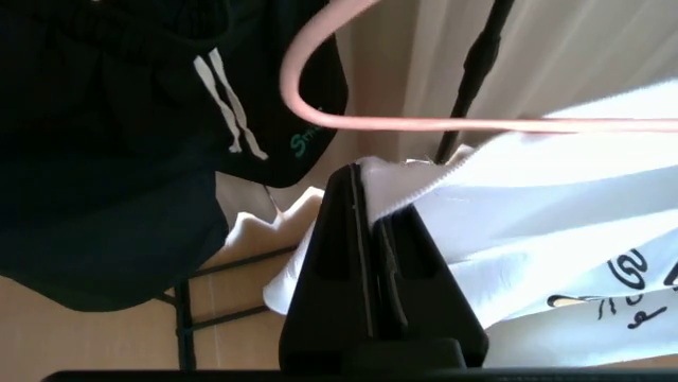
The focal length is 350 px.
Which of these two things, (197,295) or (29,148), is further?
(197,295)

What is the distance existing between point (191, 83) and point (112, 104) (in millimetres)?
65

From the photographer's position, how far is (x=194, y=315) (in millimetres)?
1070

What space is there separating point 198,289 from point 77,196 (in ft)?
2.959

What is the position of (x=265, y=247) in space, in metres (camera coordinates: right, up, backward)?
(-0.241, -0.193, -1.149)

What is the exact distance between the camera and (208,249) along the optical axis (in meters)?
0.489

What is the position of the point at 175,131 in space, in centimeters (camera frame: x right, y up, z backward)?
(-15.3, 5.6, -32.2)

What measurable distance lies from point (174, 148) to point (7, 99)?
0.438 feet

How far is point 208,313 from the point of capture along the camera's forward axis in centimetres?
106.9

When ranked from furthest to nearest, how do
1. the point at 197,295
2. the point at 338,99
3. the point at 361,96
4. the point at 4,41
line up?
1. the point at 197,295
2. the point at 361,96
3. the point at 338,99
4. the point at 4,41

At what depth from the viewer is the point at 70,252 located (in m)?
0.314

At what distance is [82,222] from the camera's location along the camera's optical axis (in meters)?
0.308

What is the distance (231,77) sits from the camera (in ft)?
1.270

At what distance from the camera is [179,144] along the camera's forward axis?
13.51 inches

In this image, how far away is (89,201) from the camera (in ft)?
0.988

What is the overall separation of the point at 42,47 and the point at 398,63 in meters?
0.645

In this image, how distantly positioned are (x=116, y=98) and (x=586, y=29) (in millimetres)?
884

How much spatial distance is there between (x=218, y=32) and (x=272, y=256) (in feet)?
3.056

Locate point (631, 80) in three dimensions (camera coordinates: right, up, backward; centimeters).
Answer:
(82.9, 30.9, -94.1)

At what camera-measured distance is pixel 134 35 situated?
245 millimetres

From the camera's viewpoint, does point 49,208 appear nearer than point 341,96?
Yes

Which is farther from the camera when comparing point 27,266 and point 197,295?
point 197,295

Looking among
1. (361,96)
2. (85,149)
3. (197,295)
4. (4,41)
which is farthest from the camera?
(197,295)
